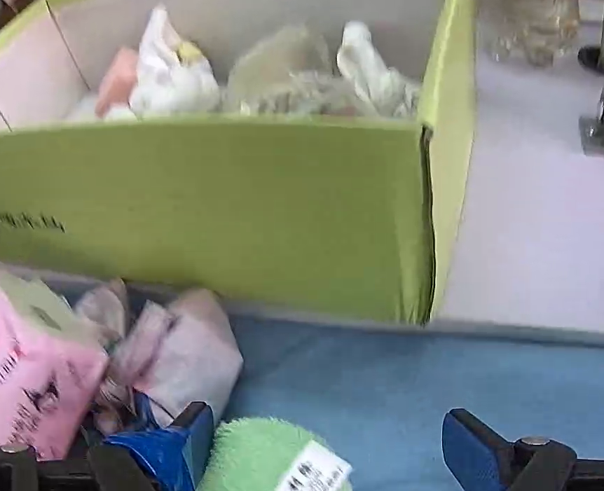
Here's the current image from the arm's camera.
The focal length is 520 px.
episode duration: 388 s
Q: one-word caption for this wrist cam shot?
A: Clutter
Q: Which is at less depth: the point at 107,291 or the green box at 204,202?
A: the green box at 204,202
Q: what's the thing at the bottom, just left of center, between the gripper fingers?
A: It's a fuzzy green item with a white printed label on it.
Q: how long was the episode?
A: The episode lasted 388 s.
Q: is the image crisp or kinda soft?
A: It's a bit soft and blurry, with fine detail smeared.
